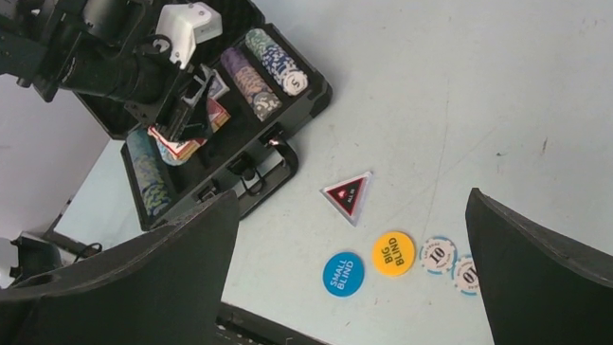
The real-world width of the blue disc @ <344, 271> is close to five centimetres.
To fit around the yellow disc @ <394, 248>, the fingers should spread five centimetres.
